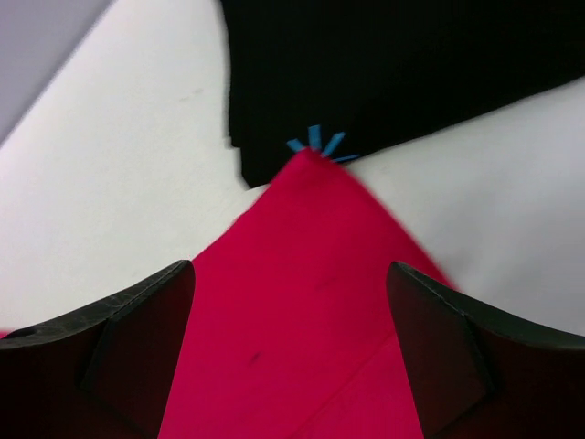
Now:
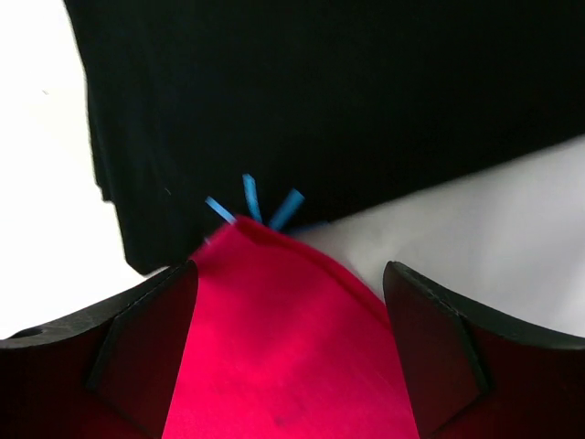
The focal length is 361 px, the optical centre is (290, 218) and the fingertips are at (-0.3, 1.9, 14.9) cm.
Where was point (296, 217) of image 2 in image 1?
[340, 147]
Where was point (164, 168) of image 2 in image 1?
[265, 119]
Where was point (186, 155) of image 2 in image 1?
[278, 112]
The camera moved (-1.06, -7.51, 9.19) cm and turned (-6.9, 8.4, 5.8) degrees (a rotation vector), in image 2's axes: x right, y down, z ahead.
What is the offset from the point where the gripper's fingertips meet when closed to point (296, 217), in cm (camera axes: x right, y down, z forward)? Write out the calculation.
Match in image 1: (340, 147)
Lens distortion: small
Without the rotation = (340, 147) rotated by (6.9, -8.4, -5.8) degrees = (278, 99)
Disparity in y = 99 - 217 = -118 px
Pixels from centre = 99 - 218 = -119 px
Depth = (focal length * move down - pixels from centre * move ahead) / disparity = (361 * (-7.51) - (-119) * 9.19) / (-118) = (-2711.11 - (-1093.61)) / (-118) = -1617.5 / (-118) = 13.7 cm
Right of the camera = (x - centre x) * depth / focal length = (296 - 290) * 13.7 / 361 = 0.2 cm
Down from the camera = (y - centre y) * depth / focal length = (217 - 218) * 13.7 / 361 = 0.0 cm
From the fingertips = (right, down, depth) - fingertips = (0.2, 0.0, 13.7) - (-0.3, 1.9, 14.9) = (0.5, -1.9, -1.2) cm
Between the fingers? no
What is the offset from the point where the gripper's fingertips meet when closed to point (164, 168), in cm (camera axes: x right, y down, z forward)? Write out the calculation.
Match in image 1: (265, 119)
Lens distortion: small
Without the rotation = (265, 119) rotated by (6.9, -8.4, -5.8) degrees = (196, 73)
Disparity in y = 73 - 168 = -95 px
Pixels from centre = 73 - 218 = -145 px
Depth = (focal length * move down - pixels from centre * move ahead) / disparity = (361 * (-7.51) - (-145) * 9.19) / (-95) = (-2711.11 - (-1332.55)) / (-95) = -1378.56 / (-95) = 14.5 cm
Right of the camera = (x - centre x) * depth / focal length = (164 - 290) * 14.5 / 361 = -5.1 cm
Down from the camera = (y - centre y) * depth / focal length = (168 - 218) * 14.5 / 361 = -2.0 cm
From the fingertips = (right, down, depth) - fingertips = (-5.1, -2.0, 14.5) - (-0.3, 1.9, 14.9) = (-4.8, -3.9, -0.4) cm
Between the fingers? no
